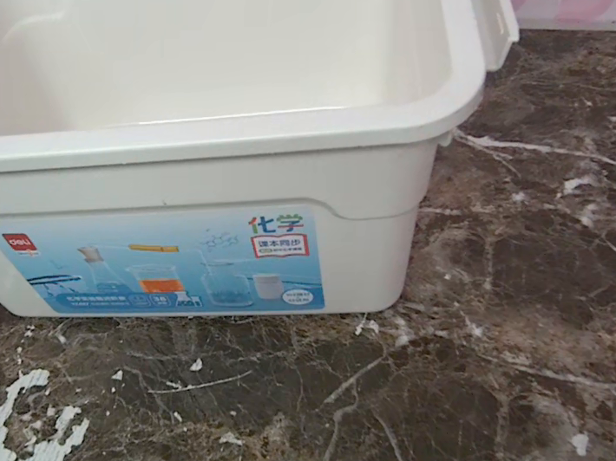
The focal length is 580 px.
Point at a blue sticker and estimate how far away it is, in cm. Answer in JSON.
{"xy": [218, 261], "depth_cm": 32.1}
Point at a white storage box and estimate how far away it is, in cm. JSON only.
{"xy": [154, 92], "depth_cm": 48.0}
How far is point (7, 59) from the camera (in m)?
0.438
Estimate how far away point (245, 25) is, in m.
0.430
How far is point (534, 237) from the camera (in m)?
0.379
